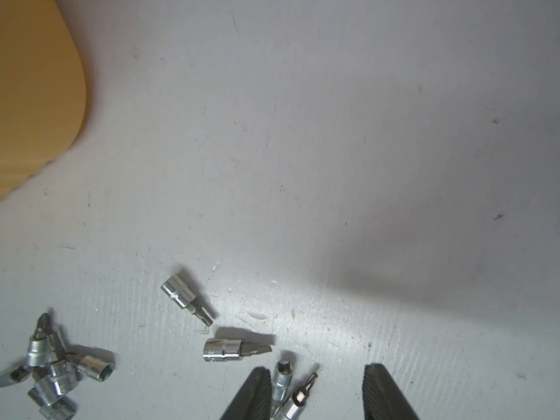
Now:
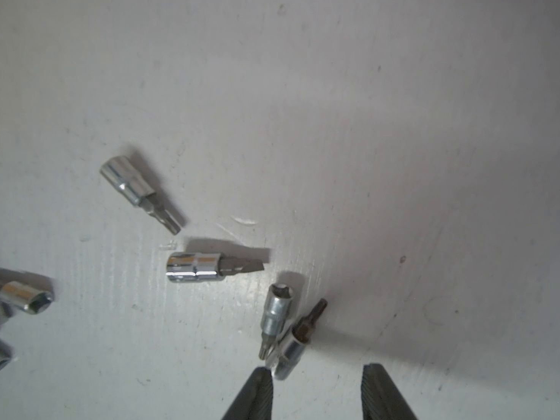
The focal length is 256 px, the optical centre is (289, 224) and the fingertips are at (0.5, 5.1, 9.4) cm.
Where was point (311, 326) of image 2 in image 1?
[306, 393]
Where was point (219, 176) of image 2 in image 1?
[240, 285]
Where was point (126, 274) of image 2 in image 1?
[170, 351]
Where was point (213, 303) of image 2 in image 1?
[234, 373]
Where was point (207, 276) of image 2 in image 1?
[231, 357]
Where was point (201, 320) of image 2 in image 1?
[225, 386]
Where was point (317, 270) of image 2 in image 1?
[310, 351]
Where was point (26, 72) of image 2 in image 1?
[111, 217]
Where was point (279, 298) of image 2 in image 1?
[282, 373]
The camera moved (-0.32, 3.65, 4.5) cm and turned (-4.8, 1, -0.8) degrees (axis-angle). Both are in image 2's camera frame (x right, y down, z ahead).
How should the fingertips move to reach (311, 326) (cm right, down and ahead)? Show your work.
Same point in image 1: (306, 393)
Lens distortion: small, but non-square pixels can throw off triangulation
Depth by eye ≈ 10.3 cm
Right of the camera ≈ 0.9 cm
Down from the camera ≈ 3.8 cm
Offset = (right, down, depth) - fingertips = (0.9, 3.8, 10.3) - (0.5, 5.1, 9.4) = (0.4, -1.3, 0.9) cm
If I closed now, would that point be between the fingertips? maybe
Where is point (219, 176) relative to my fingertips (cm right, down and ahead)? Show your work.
Same point in image 1: (240, 285)
Lens distortion: small, but non-square pixels can throw off triangulation
Depth by eye ≈ 9.8 cm
Right of the camera = (x - centre x) × depth / focal length = (219 - 289) × 9.8 / 256 = -2.7 cm
Down from the camera = (y - centre y) × depth / focal length = (176 - 224) × 9.8 / 256 = -1.8 cm
Offset = (right, down, depth) - fingertips = (-2.7, -1.8, 9.8) - (0.5, 5.1, 9.4) = (-3.2, -6.9, 0.4) cm
If I closed now, would that point be between the fingertips? no
